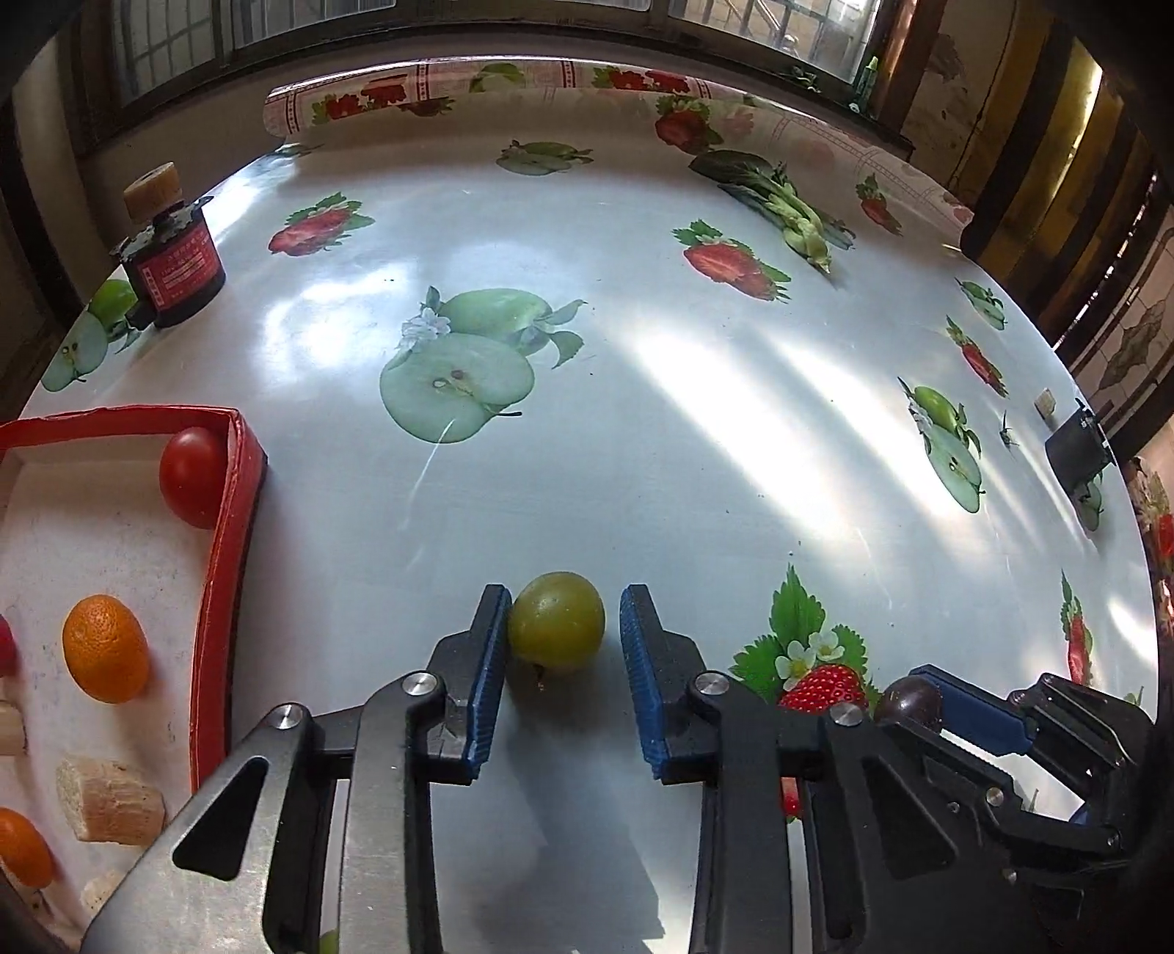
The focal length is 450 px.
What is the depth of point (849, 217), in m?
0.362
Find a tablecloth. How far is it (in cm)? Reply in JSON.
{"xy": [661, 441], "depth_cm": 16.7}
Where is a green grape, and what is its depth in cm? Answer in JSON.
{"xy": [558, 622], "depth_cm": 10.8}
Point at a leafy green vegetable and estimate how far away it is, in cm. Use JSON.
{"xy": [778, 202], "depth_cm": 28.8}
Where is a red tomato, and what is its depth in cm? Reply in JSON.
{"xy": [193, 478], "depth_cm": 10.8}
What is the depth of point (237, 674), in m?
0.105
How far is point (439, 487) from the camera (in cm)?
14.7
